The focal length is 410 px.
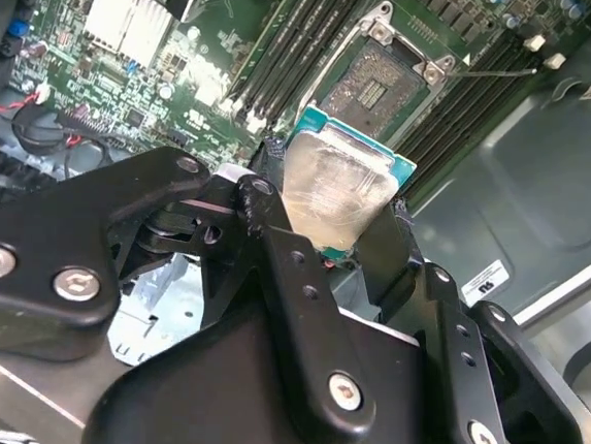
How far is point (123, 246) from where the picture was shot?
0.289 ft

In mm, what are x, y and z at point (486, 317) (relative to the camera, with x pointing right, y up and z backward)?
(50, -25, -107)

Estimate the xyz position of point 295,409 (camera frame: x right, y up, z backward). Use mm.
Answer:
(0, -28, -61)

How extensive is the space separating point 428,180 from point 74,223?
289mm

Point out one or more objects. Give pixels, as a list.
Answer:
- thin metal lever (495, 71)

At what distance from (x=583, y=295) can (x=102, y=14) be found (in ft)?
1.014

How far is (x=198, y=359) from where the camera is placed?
0.209 feet

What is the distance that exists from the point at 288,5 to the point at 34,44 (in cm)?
17.2

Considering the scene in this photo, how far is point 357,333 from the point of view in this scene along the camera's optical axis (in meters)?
0.085

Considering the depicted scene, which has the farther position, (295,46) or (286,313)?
(295,46)

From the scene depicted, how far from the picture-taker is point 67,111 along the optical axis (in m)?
0.298

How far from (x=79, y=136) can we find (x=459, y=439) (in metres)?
0.321

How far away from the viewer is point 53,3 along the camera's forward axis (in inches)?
10.15

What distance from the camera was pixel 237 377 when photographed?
0.064 m

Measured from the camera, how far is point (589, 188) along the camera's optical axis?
0.211 meters

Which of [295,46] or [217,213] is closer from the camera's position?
[217,213]

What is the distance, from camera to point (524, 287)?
0.214m
